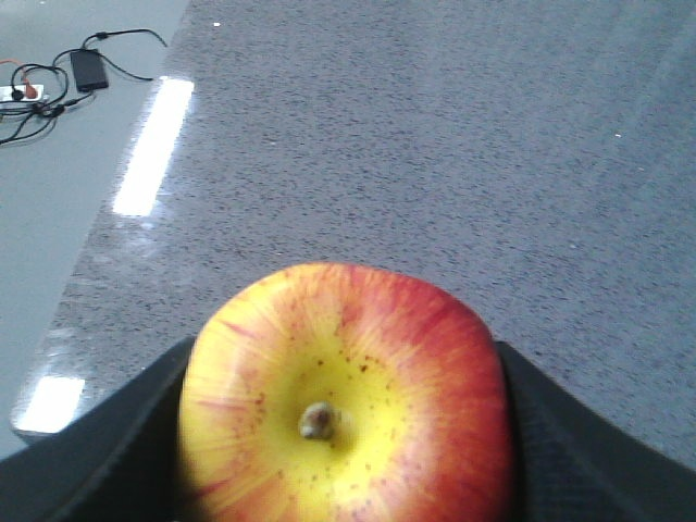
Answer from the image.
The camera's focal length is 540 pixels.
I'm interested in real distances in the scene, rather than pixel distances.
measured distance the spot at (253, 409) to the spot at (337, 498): 2.0 centimeters
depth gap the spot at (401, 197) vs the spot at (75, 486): 40.1 centimeters
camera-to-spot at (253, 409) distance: 9.1 centimeters
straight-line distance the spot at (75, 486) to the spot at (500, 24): 70.6 centimeters
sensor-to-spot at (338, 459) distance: 8.9 centimeters
